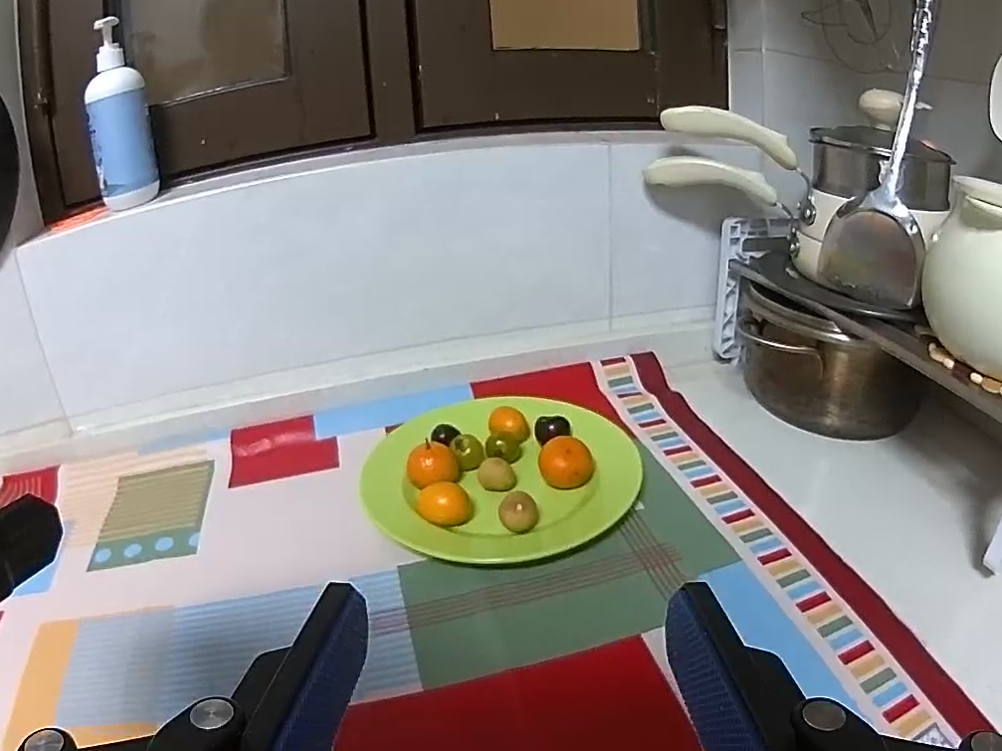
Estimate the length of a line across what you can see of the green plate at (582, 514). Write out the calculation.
True span ~ 21.7 cm
Edge pixels: (360, 480), (640, 480)
Apparent span = 640 - 360 = 280 px
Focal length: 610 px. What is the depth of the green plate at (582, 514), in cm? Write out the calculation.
Distance = focal length * true span / apparent span = 610 * 21.7 / 280 = 47.3 cm
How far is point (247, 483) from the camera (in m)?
0.504
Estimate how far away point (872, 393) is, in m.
0.487
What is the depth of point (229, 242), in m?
0.491
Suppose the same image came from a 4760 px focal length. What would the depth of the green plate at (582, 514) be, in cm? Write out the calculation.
Distance = focal length * true span / apparent span = 4760 * 21.7 / 280 = 368.9 cm
